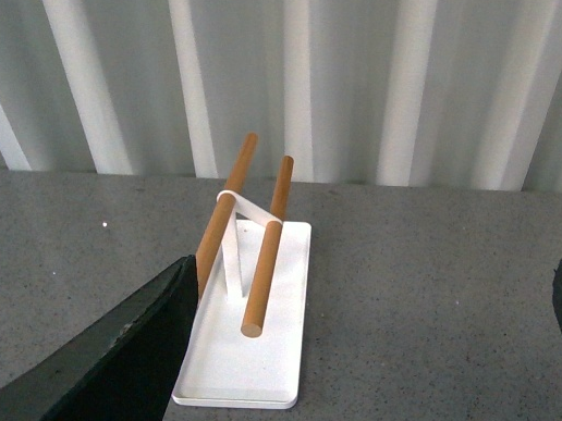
In this image, the white rack at (x=232, y=262) sits on the gripper's left.
Measured along the approach axis, the fingertips are short of the white rack at (x=232, y=262) by 26.2 cm.
